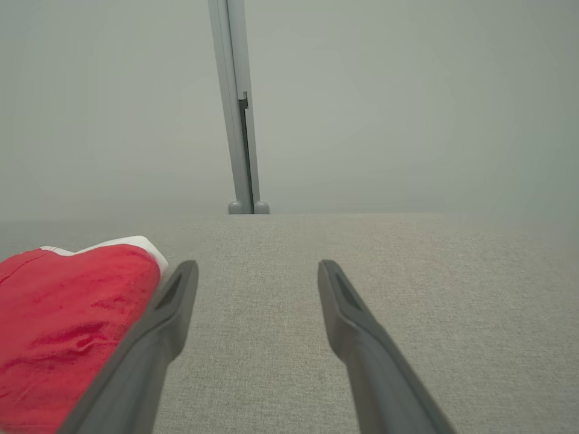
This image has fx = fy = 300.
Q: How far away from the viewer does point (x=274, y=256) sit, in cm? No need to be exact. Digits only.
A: 35
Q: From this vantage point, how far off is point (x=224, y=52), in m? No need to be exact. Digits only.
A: 0.64
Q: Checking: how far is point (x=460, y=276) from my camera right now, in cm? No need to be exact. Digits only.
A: 32
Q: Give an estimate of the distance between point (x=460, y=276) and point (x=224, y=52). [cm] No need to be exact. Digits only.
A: 60
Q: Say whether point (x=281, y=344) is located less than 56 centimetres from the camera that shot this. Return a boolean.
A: True
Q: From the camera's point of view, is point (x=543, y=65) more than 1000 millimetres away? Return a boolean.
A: False
